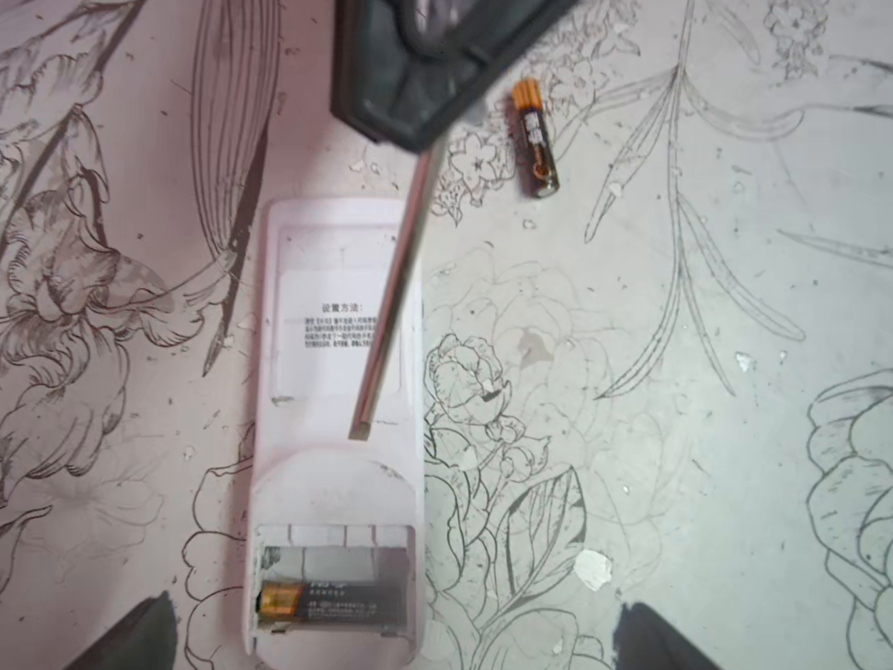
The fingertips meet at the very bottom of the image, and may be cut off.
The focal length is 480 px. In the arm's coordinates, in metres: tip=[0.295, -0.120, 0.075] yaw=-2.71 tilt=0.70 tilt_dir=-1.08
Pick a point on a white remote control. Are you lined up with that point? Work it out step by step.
White remote control: pixel (335, 383)
Where the gripper would land if it went straight down: (397, 576)
Offset right in the image ≈ -0.020 m
Offset up in the image ≈ 0.057 m
Image right, in the arm's axes = (cos(yaw), sin(yaw)) = (cos(-2.71), sin(-2.71)) = (-0.908, -0.418)
Image up, in the arm's axes = (-sin(yaw), cos(yaw)) = (0.418, -0.908)
Move = offset right · image right + offset up · image up = -0.020 · (-0.908, -0.418) + 0.057 · (0.418, -0.908) = (0.042, -0.043) m
Goal = tip + move = (0.295, -0.120) + (0.042, -0.043) = (0.337, -0.163) m
Length of the move = √(0.042² + (-0.043)²) = 0.060 m
Lined up (within 0.02 m)? 0.060 ≥ 0.02, so no
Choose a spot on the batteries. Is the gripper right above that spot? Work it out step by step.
Batteries: pixel (328, 601)
Where the gripper would land if it went straight down: (397, 576)
Offset right in the image ≈ -0.022 m
Offset up in the image ≈ -0.007 m
Image right, in the arm's axes = (cos(yaw), sin(yaw)) = (cos(-2.71), sin(-2.71)) = (-0.908, -0.418)
Image up, in the arm's axes = (-sin(yaw), cos(yaw)) = (0.418, -0.908)
Move = offset right · image right + offset up · image up = -0.022 · (-0.908, -0.418) + (-0.007) · (0.418, -0.908) = (0.017, 0.016) m
Goal = tip + move = (0.295, -0.120) + (0.017, 0.016) = (0.312, -0.104) m
Length of the move = √(0.017² + 0.016²) = 0.023 m
Lined up (within 0.02 m)? 0.023 ≥ 0.02, so no
